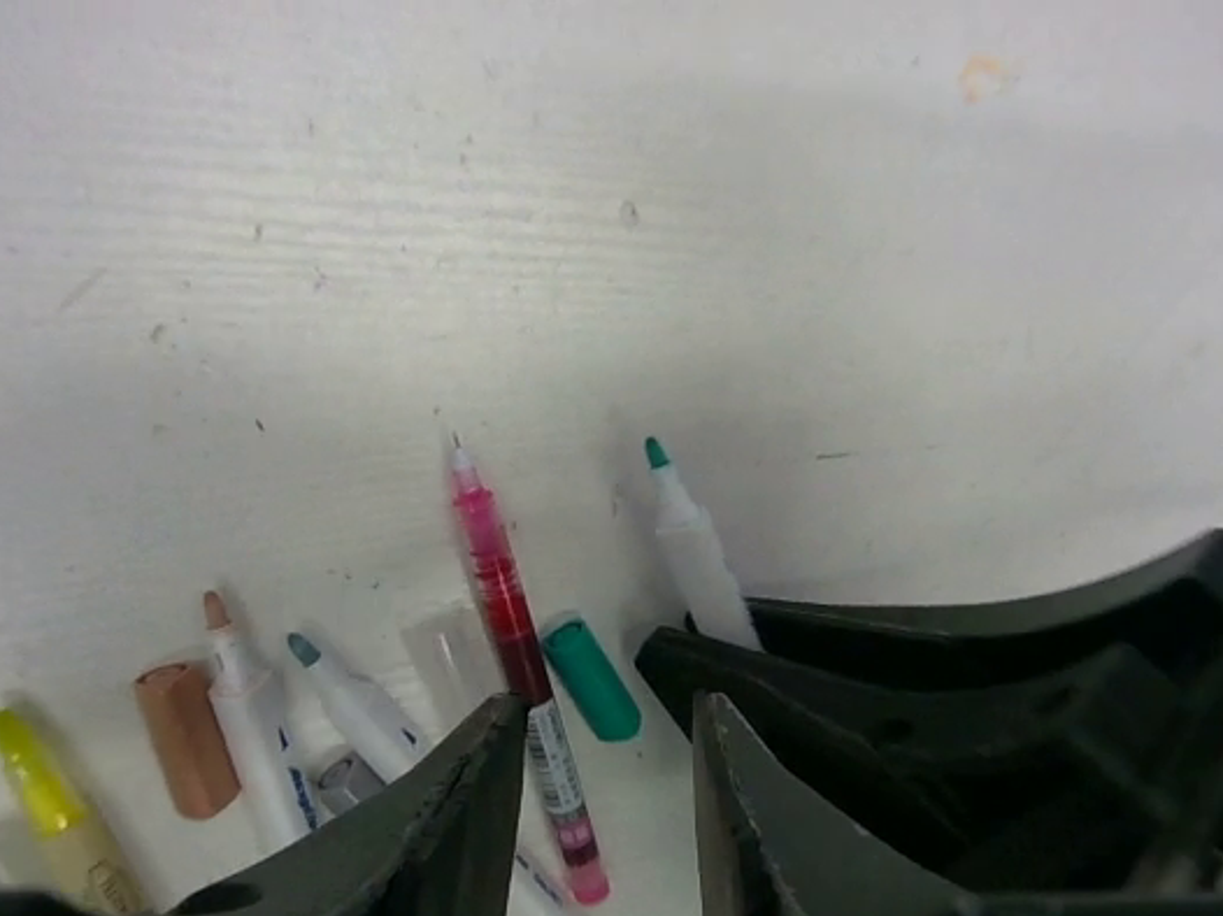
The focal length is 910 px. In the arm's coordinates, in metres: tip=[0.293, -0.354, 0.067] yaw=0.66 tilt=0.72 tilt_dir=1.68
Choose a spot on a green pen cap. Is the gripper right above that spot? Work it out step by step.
Green pen cap: at (589, 675)
Where the gripper would land: (511, 608)
Error right in the picture ≈ 0.018 m
Error up in the picture ≈ -0.019 m
Picture right, in the arm's axes = (cos(yaw), sin(yaw)) = (cos(0.66), sin(0.66)) = (0.790, 0.613)
Picture up, in the arm's axes = (-sin(yaw), cos(yaw)) = (-0.613, 0.790)
Move = error right × picture right + error up × picture up = 0.018 × (0.790, 0.613) + (-0.019) × (-0.613, 0.790) = (0.026, -0.004) m
Target = tip + move = (0.293, -0.354) + (0.026, -0.004) = (0.319, -0.358) m
Distance to move = √(0.026² + (-0.004)²) = 0.026 m
Lined up (within 0.02 m)? 0.026 ≥ 0.02, so no
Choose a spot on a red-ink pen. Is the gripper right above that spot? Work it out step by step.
Red-ink pen: at (512, 631)
Where the gripper would land: (511, 608)
Error right in the picture ≈ 0.000 m
Error up in the picture ≈ -0.005 m
Picture right, in the arm's axes = (cos(yaw), sin(yaw)) = (cos(0.66), sin(0.66)) = (0.790, 0.613)
Picture up, in the arm's axes = (-sin(yaw), cos(yaw)) = (-0.613, 0.790)
Move = error right × picture right + error up × picture up = 0.000 × (0.790, 0.613) + (-0.005) × (-0.613, 0.790) = (0.003, -0.004) m
Target = tip + move = (0.293, -0.354) + (0.003, -0.004) = (0.296, -0.358) m
Distance to move = √(0.003² + (-0.004)²) = 0.005 m
Lined up (within 0.02 m)? 0.005 < 0.02, so yes
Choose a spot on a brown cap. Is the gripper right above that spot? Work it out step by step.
Brown cap: at (187, 740)
Where the gripper would land: (511, 608)
Error right in the picture ≈ -0.068 m
Error up in the picture ≈ -0.018 m
Picture right, in the arm's axes = (cos(yaw), sin(yaw)) = (cos(0.66), sin(0.66)) = (0.790, 0.613)
Picture up, in the arm's axes = (-sin(yaw), cos(yaw)) = (-0.613, 0.790)
Move = error right × picture right + error up × picture up = -0.068 × (0.790, 0.613) + (-0.018) × (-0.613, 0.790) = (-0.043, -0.056) m
Target = tip + move = (0.293, -0.354) + (-0.043, -0.056) = (0.250, -0.410) m
Distance to move = √((-0.043)² + (-0.056)²) = 0.071 m
Lined up (within 0.02 m)? 0.071 ≥ 0.02, so no
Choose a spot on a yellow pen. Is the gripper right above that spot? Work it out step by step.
Yellow pen: at (40, 793)
Where the gripper would land: (511, 608)
Error right in the picture ≈ -0.094 m
Error up in the picture ≈ -0.025 m
Picture right, in the arm's axes = (cos(yaw), sin(yaw)) = (cos(0.66), sin(0.66)) = (0.790, 0.613)
Picture up, in the arm's axes = (-sin(yaw), cos(yaw)) = (-0.613, 0.790)
Move = error right × picture right + error up × picture up = -0.094 × (0.790, 0.613) + (-0.025) × (-0.613, 0.790) = (-0.059, -0.077) m
Target = tip + move = (0.293, -0.354) + (-0.059, -0.077) = (0.234, -0.431) m
Distance to move = √((-0.059)² + (-0.077)²) = 0.097 m
Lined up (within 0.02 m)? 0.097 ≥ 0.02, so no
